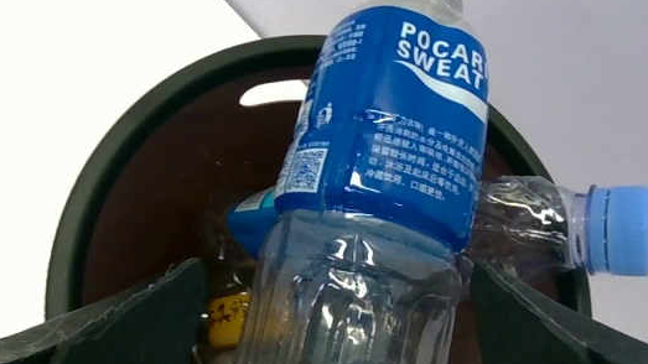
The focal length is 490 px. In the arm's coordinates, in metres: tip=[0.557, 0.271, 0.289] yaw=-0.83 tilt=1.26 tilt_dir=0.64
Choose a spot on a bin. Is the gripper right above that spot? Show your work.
Bin: at (187, 145)
Going straight down, the gripper lands at: (335, 271)
Offset right in the image ≈ -0.051 m
Offset up in the image ≈ 0.057 m
Image right, in the arm's axes = (cos(yaw), sin(yaw)) = (cos(-0.83), sin(-0.83)) = (0.675, -0.738)
Image up, in the arm's axes = (-sin(yaw), cos(yaw)) = (0.738, 0.675)
Move = offset right × image right + offset up × image up = -0.051 × (0.675, -0.738) + 0.057 × (0.738, 0.675) = (0.008, 0.076) m
Goal = tip + move = (0.557, 0.271) + (0.008, 0.076) = (0.565, 0.347) m
Distance to move = √(0.008² + 0.076²) = 0.076 m
Lined up (within 0.02 m)? 0.076 ≥ 0.02, so no
